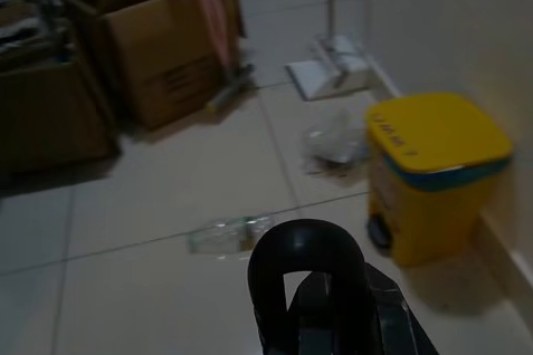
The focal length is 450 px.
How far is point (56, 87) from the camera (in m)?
0.972
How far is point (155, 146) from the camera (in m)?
1.174
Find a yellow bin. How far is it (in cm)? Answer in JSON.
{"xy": [438, 209], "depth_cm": 80.4}
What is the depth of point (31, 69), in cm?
94.0
